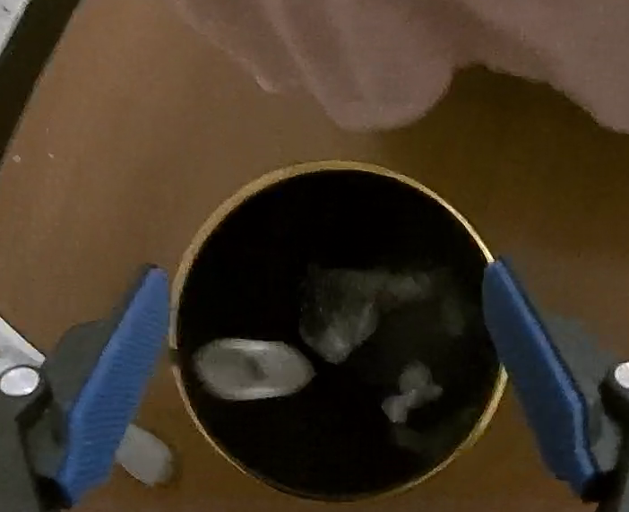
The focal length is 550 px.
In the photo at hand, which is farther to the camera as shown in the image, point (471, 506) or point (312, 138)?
point (312, 138)

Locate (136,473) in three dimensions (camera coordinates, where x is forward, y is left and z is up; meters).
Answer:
(0.657, 0.228, -0.295)

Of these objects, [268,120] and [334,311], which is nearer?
[334,311]

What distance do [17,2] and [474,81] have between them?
0.756 meters

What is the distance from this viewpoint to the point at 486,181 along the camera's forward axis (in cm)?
57.9

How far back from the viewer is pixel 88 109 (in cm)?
80.5

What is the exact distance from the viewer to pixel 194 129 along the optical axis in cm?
72.5

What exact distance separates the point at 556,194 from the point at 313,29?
373 mm

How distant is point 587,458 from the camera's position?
7.0 cm

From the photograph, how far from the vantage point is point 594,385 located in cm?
7.9

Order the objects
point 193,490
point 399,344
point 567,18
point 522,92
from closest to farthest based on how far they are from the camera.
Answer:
1. point 567,18
2. point 399,344
3. point 522,92
4. point 193,490

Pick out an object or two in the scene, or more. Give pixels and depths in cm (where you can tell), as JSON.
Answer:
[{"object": "crumpled clear wrapper", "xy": [343, 308]}, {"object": "small white scrap", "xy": [410, 398], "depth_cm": 51.1}]

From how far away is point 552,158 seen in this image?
55.5 cm

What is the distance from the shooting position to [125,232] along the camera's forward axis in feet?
2.424

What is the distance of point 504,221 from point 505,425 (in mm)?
220

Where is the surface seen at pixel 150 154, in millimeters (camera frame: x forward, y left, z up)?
(745, 233, 137)

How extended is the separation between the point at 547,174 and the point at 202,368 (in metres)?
0.404

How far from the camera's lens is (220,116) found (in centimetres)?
71.5
